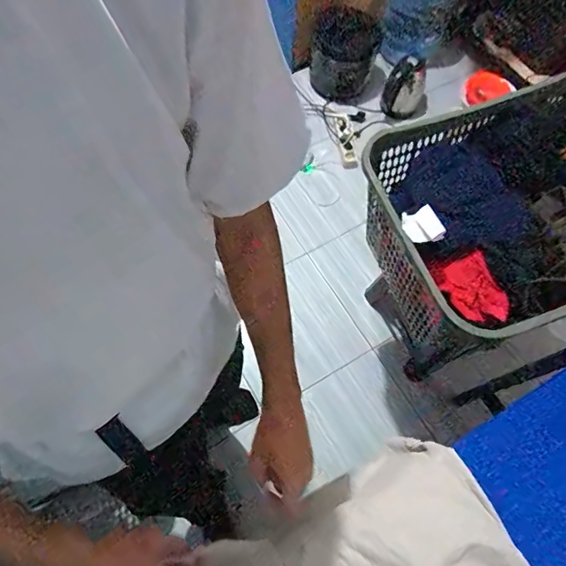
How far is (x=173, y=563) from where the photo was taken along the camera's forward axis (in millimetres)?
467

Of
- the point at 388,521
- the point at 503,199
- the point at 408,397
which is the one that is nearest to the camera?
the point at 388,521

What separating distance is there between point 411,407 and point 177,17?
4.145ft

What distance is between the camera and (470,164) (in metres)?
0.868

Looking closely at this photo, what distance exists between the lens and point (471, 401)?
1.207 metres

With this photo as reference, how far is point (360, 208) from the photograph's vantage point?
154.3 cm

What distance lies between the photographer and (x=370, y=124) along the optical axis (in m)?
1.769

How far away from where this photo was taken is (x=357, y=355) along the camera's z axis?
55.47 inches

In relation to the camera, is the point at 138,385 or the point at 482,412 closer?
the point at 138,385

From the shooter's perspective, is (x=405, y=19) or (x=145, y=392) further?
(x=405, y=19)

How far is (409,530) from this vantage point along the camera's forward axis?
0.490 m

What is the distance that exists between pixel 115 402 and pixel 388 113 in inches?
65.60

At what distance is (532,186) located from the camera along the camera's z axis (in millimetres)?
813

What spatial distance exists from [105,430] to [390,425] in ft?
3.364

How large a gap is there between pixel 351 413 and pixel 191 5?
1.263 meters

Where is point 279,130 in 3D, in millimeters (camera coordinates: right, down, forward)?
(-2, -120, 339)

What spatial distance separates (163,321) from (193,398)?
0.142 metres

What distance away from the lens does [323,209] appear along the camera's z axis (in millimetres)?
1576

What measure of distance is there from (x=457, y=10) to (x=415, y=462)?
5.898ft

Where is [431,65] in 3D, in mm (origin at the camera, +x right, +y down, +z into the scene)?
(620, -910, 1807)

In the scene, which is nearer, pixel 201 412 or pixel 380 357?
pixel 201 412

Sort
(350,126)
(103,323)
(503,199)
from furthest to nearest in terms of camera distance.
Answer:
(350,126)
(503,199)
(103,323)

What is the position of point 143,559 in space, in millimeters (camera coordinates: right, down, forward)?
(-148, 293, 458)
